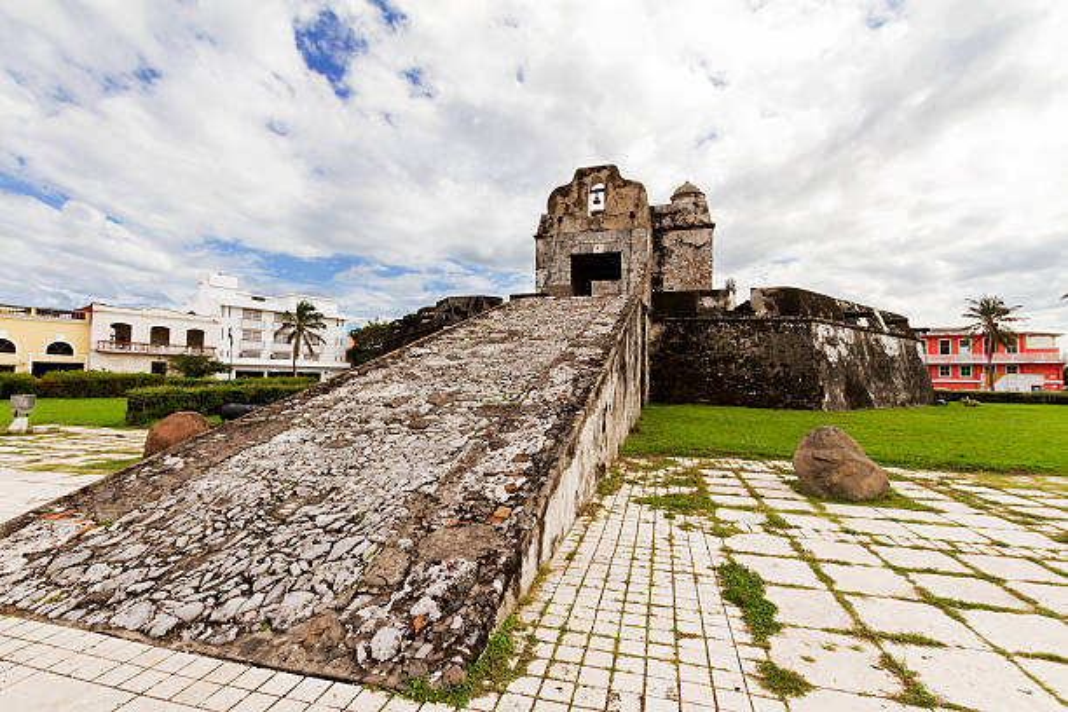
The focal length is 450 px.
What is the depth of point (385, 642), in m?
2.17
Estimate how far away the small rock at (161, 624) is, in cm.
237.5
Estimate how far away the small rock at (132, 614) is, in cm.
243.8
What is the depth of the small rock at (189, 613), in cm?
245.3
